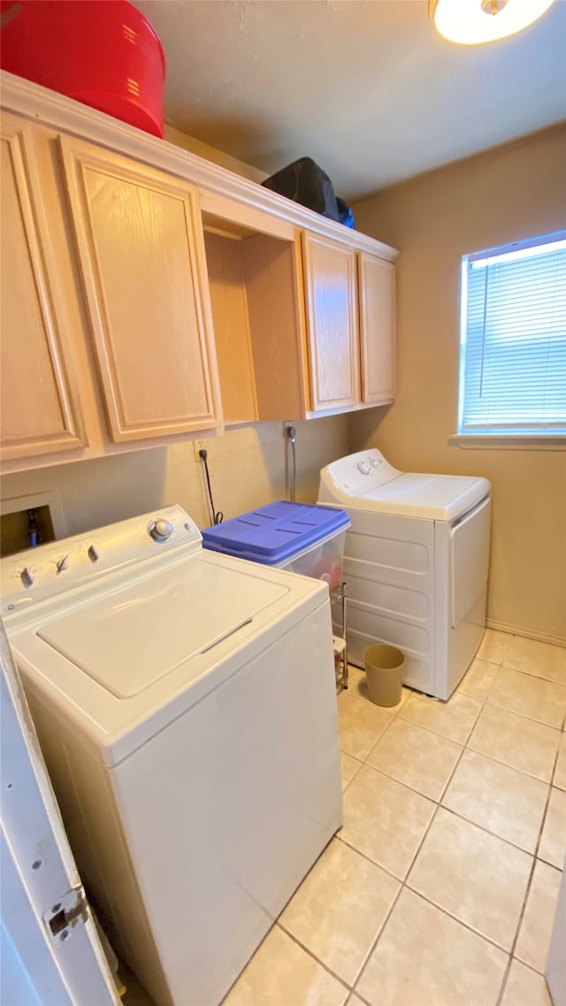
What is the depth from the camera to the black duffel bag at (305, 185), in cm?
177.1
